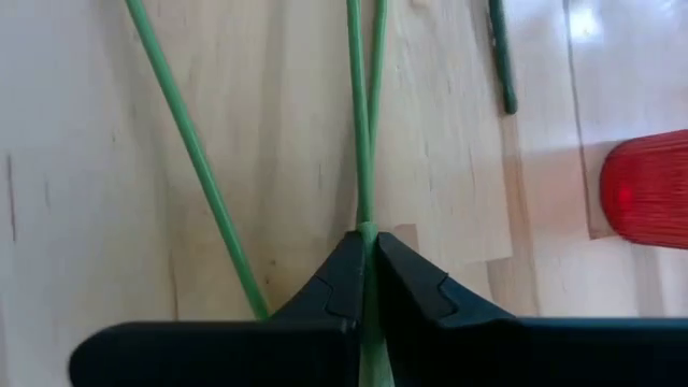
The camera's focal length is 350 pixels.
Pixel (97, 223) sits 10.7 cm from the camera.
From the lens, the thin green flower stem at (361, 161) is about 12.4 cm away.
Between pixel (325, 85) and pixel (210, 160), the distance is 4.9 cm.
